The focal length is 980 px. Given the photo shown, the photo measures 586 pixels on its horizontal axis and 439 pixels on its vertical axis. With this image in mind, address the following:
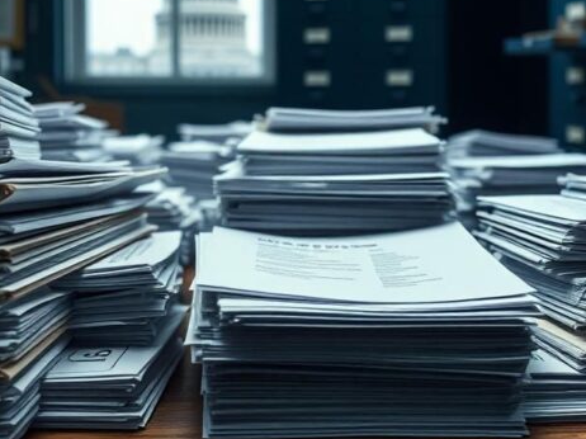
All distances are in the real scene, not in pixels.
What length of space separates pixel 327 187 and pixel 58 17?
4.69m

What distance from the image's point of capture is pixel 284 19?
501cm

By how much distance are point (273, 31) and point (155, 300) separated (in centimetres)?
506

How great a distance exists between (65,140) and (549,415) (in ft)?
2.77

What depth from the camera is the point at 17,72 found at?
17.3 ft

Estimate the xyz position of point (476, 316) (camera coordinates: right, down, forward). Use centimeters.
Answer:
(13, 7, 69)

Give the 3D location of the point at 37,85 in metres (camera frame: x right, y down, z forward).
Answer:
(-1.36, -0.72, 5.29)

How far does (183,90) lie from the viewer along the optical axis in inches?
215

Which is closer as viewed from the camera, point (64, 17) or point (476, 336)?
point (476, 336)

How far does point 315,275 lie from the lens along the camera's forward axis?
78cm

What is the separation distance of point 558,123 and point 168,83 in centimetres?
241

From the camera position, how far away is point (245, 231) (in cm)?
96

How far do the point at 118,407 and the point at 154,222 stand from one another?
0.58m

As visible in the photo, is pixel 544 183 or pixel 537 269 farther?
pixel 544 183

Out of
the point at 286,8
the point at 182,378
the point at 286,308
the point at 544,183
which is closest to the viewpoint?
the point at 286,308

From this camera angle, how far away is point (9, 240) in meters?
0.71

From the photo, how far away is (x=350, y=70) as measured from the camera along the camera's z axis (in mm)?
4964

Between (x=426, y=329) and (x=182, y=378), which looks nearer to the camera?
(x=426, y=329)

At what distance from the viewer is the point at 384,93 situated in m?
4.96

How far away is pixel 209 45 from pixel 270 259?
5.01 m

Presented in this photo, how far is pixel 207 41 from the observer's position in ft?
18.7

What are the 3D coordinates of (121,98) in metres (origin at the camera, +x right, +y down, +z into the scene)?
(-0.95, -0.67, 5.45)

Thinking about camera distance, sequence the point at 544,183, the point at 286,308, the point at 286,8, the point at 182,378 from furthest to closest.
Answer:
1. the point at 286,8
2. the point at 544,183
3. the point at 182,378
4. the point at 286,308
